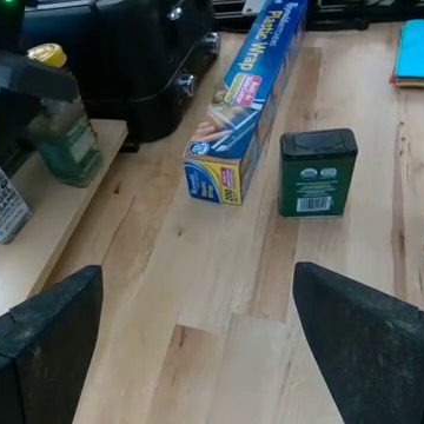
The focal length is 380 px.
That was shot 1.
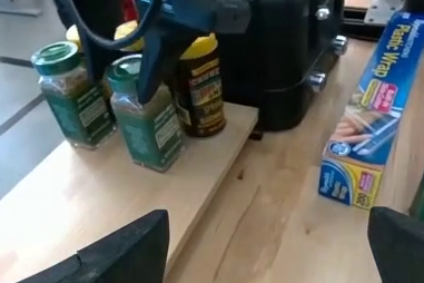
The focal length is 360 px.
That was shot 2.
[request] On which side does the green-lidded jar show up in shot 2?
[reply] left
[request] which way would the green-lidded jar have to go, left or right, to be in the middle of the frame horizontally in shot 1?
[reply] left
